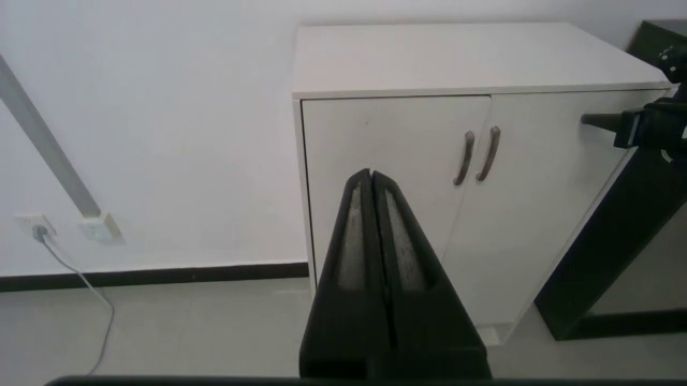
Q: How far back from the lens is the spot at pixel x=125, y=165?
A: 0.749 m
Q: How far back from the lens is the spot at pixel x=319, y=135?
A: 0.426 m
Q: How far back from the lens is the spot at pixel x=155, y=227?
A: 0.879 m
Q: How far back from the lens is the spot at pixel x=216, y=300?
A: 0.988 m
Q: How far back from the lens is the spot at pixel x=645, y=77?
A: 0.429 m
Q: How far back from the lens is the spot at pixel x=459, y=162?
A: 0.476 m
